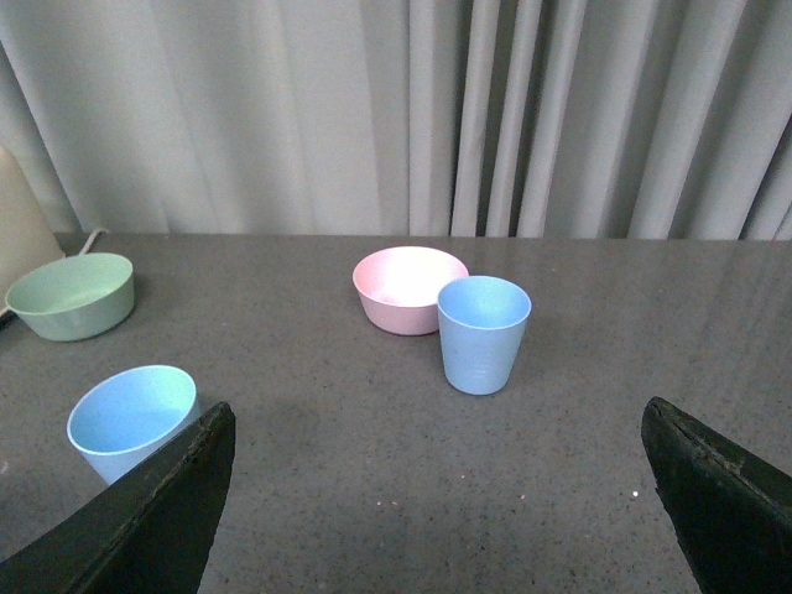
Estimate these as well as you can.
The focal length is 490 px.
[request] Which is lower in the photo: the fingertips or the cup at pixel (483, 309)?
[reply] The fingertips.
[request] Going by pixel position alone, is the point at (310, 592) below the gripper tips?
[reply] Yes.
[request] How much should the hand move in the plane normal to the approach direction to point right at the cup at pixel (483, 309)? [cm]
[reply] Right: 6.9 centimetres, down: 15.7 centimetres.
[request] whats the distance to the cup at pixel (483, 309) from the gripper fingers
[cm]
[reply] 34.9 centimetres.
